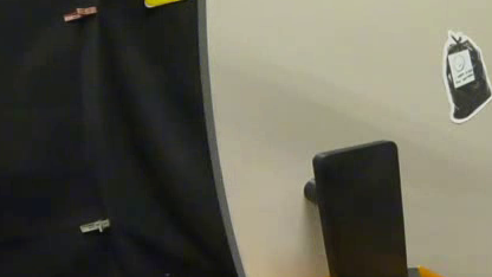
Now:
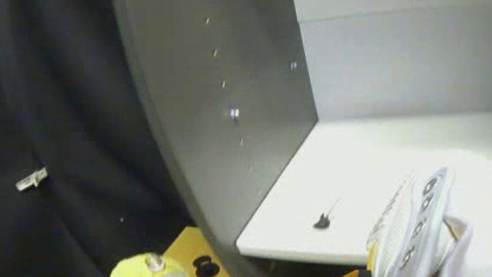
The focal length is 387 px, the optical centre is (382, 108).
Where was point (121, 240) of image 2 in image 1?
out of view
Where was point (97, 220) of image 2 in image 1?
[148, 271]
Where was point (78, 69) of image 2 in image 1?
[160, 143]
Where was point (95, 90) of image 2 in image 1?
[172, 163]
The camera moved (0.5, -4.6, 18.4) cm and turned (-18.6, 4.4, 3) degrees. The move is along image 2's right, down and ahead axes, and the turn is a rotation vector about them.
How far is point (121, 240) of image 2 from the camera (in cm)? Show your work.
In image 1: out of view, so can't triangulate
Depth ≈ 75.1 cm
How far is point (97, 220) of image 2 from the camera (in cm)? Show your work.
In image 1: (148, 271)
Lens distortion: too large to triangulate
Depth ≈ 71.4 cm
